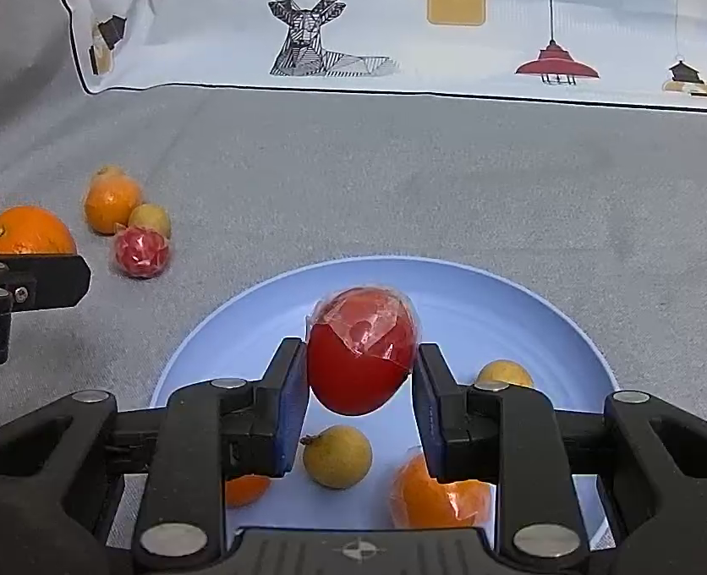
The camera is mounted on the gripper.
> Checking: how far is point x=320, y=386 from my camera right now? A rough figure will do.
14 centimeters
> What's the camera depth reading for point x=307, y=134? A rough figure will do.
49 centimeters
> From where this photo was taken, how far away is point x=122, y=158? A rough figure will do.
47 centimeters
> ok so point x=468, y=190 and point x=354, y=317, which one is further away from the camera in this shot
point x=468, y=190
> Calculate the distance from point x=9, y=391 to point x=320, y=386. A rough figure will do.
23 centimeters
